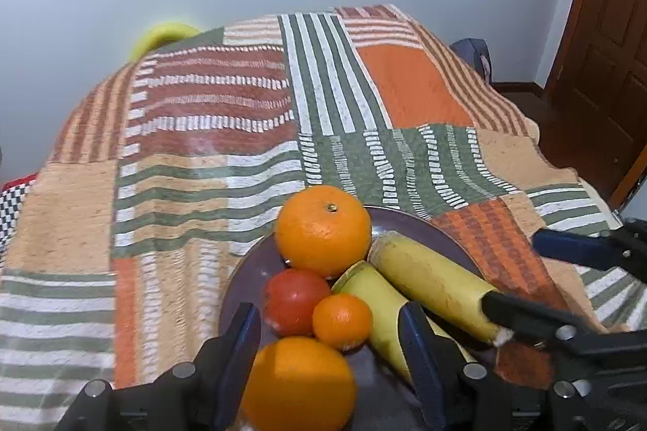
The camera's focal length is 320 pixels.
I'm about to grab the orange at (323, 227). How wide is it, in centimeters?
6.3 centimeters

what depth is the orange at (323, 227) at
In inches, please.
7.9 inches

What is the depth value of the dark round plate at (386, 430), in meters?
0.158 meters

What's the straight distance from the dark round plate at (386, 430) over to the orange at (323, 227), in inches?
5.2 inches

